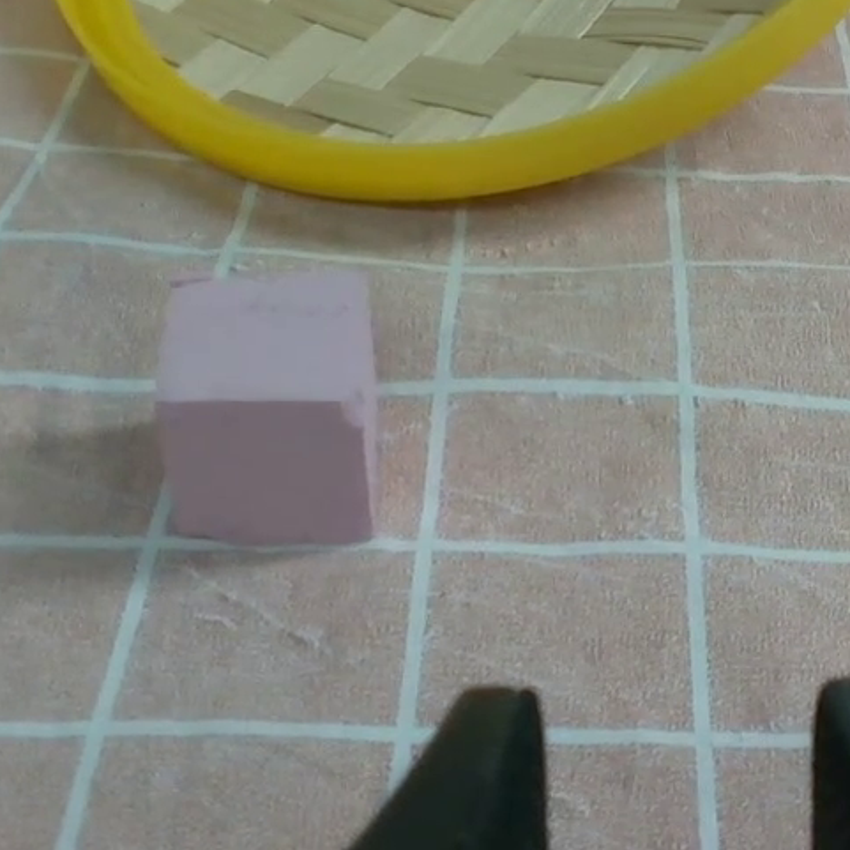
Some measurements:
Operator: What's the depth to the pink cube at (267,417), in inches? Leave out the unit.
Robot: 10.5
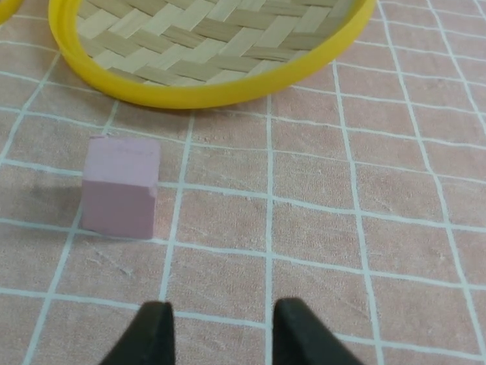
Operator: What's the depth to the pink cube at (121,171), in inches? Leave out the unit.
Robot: 10.6
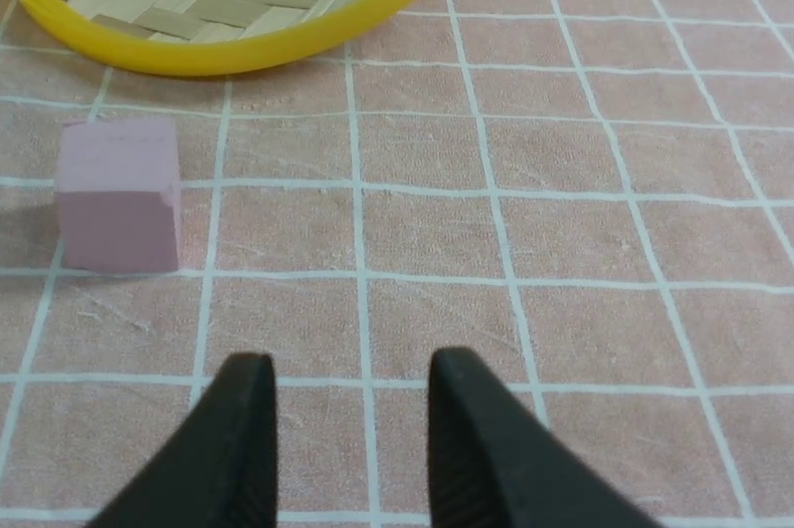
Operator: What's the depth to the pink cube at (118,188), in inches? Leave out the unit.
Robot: 10.4
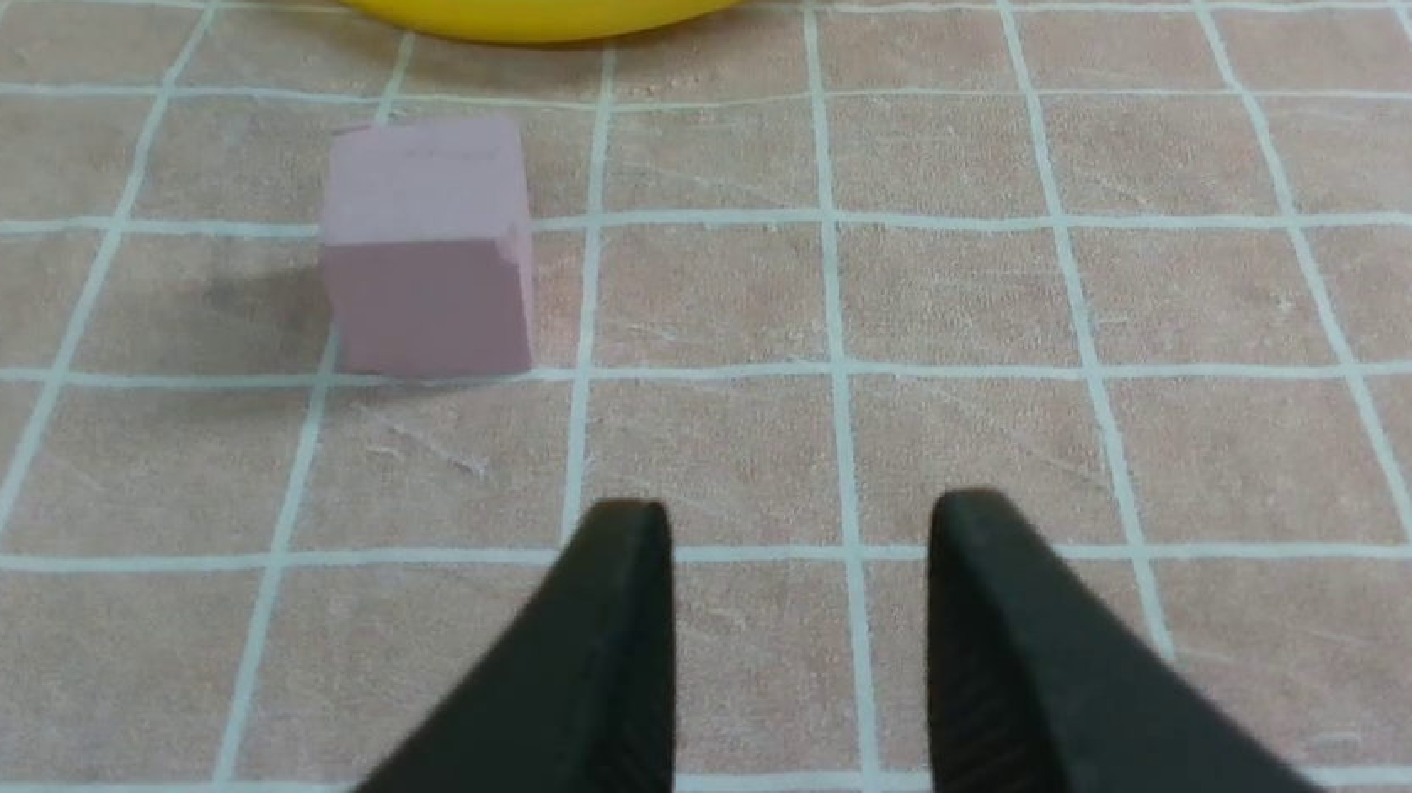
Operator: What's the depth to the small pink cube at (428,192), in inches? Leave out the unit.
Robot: 10.7
